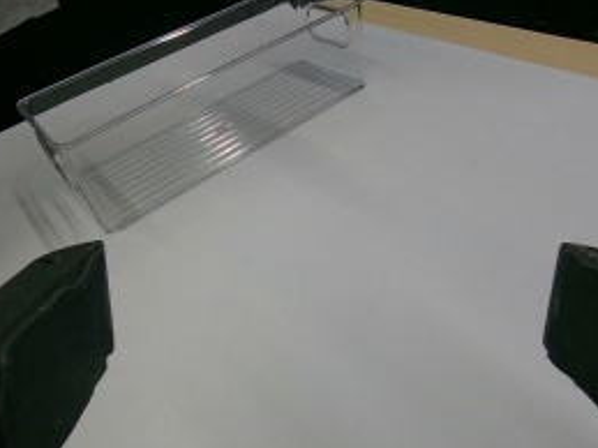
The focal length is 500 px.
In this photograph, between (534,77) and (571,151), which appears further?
(534,77)

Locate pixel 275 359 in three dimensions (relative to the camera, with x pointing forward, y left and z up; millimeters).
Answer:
(244, 11, -66)

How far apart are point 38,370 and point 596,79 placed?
426 mm

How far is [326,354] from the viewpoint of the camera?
242 millimetres

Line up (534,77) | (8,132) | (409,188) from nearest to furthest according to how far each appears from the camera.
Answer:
1. (409,188)
2. (534,77)
3. (8,132)

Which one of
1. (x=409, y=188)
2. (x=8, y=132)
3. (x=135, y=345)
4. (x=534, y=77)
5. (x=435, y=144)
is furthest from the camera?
(x=8, y=132)

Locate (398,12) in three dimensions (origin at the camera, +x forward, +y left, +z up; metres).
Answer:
(0.590, -0.115, 0.246)

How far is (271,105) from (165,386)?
10.52 inches

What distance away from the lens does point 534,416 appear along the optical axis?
0.671 ft

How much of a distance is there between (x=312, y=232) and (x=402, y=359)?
4.05 inches

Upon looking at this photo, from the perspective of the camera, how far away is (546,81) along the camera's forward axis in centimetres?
39.2

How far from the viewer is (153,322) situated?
27.4cm

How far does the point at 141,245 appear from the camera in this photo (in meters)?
0.325

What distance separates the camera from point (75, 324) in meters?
0.076

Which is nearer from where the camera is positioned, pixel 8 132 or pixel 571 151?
pixel 571 151

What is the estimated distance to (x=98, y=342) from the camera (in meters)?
0.083

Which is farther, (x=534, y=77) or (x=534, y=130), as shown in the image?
(x=534, y=77)

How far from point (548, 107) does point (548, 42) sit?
150mm

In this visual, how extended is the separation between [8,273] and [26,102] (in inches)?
4.75

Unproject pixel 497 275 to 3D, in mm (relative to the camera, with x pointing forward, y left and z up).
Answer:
(261, -102, -27)

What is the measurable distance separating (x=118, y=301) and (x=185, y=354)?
0.208ft

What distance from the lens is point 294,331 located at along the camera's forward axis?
0.836 feet

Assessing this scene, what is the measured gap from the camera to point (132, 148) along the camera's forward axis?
416 mm
